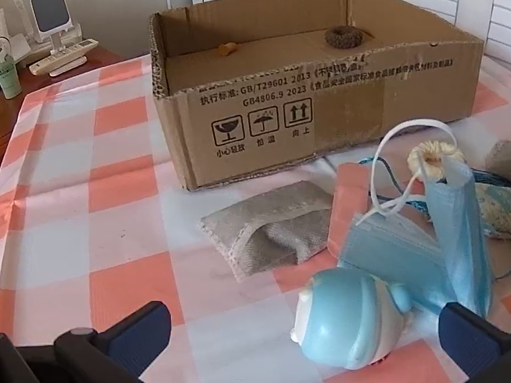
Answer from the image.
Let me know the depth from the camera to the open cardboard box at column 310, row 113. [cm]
27.8 centimetres
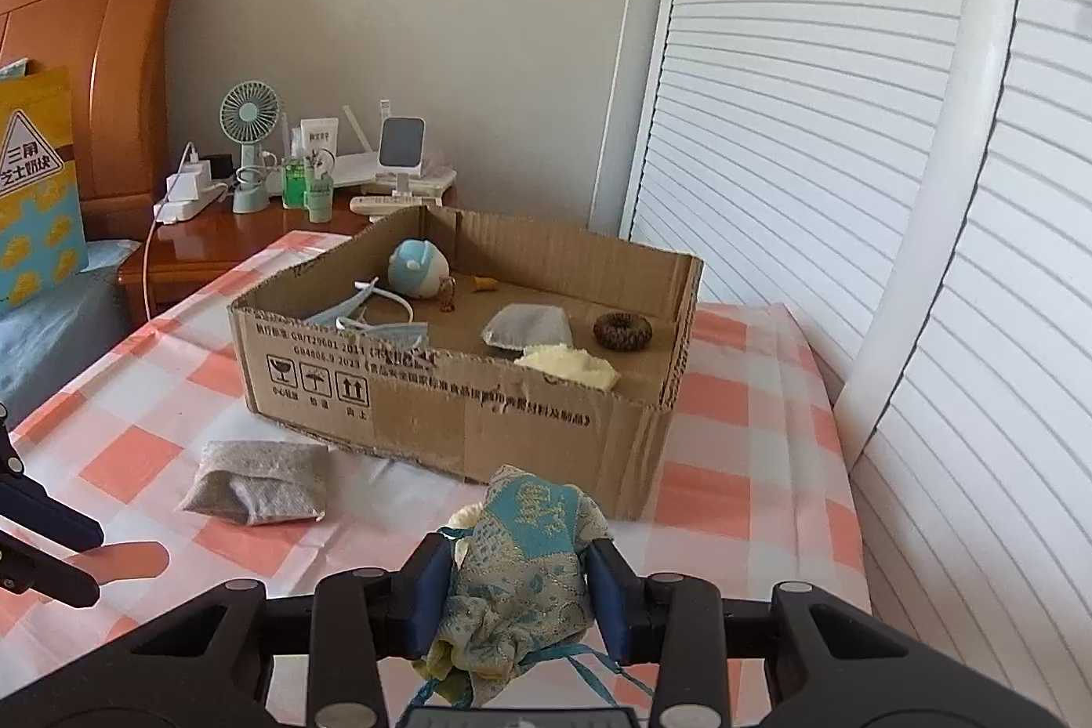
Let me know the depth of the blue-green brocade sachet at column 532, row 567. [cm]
13.2 centimetres
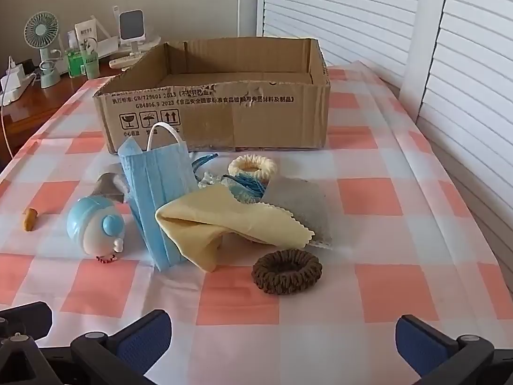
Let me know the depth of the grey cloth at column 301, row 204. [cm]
27.6 centimetres
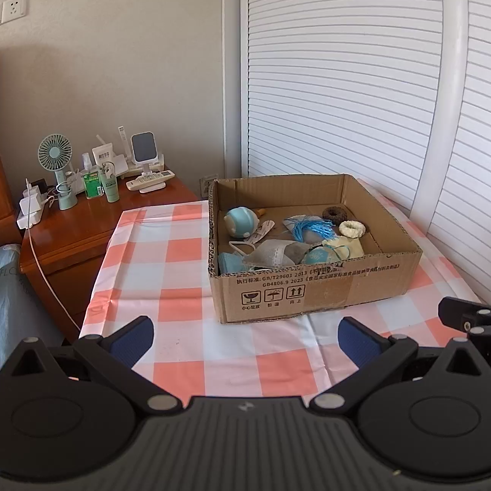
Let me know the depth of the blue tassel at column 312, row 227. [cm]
41.0 centimetres
